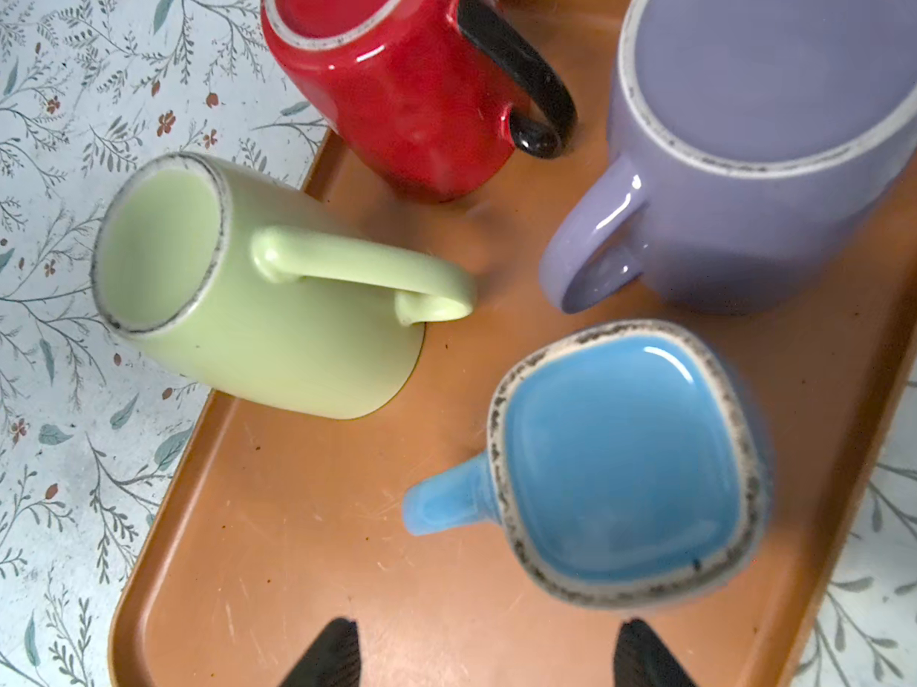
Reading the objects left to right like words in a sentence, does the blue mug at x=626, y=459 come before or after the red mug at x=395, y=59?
after
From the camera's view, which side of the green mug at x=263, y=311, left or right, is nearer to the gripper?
right
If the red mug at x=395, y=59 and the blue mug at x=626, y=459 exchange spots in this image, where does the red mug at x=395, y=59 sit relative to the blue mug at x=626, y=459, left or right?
right
